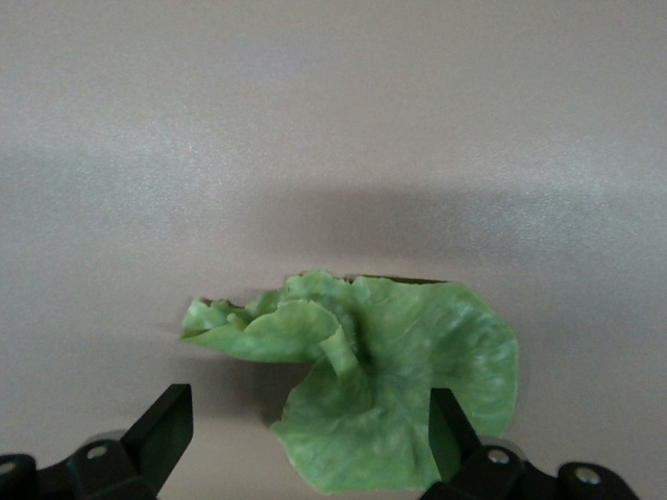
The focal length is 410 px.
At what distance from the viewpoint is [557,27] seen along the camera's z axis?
0.546ft

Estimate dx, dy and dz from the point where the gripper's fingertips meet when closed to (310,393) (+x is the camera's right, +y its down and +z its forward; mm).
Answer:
(-1, -2, 12)

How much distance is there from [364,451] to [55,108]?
0.644ft

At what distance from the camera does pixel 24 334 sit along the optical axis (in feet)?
0.567

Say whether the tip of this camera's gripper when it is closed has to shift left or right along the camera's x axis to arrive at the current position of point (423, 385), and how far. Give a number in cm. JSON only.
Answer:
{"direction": "right", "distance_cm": 5.0}

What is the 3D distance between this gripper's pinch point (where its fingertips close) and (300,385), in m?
0.015

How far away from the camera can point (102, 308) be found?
173 millimetres

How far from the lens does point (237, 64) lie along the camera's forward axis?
16.2cm

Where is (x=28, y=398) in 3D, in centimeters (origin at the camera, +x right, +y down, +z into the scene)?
(-13.6, 6.4, 17.7)

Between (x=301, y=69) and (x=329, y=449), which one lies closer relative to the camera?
(x=301, y=69)

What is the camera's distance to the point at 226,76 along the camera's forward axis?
163mm

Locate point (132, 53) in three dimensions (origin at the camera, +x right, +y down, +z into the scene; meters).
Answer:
(-0.081, -0.080, 0.159)

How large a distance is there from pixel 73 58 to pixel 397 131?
0.133 meters

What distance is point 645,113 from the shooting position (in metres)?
0.173

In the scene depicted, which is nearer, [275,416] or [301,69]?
[301,69]

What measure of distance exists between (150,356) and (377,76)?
155mm

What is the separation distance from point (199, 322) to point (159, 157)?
0.070m

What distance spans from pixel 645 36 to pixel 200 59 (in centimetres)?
18.5

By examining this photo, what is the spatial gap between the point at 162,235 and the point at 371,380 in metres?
0.110

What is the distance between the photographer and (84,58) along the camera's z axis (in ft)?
0.521

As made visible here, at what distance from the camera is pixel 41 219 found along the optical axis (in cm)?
16.7

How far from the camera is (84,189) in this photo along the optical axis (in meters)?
0.166

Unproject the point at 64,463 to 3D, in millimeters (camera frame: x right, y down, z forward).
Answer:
(-72, 55, 105)

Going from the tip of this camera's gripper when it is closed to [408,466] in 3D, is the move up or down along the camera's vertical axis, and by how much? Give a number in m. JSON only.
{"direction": "down", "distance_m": 0.037}
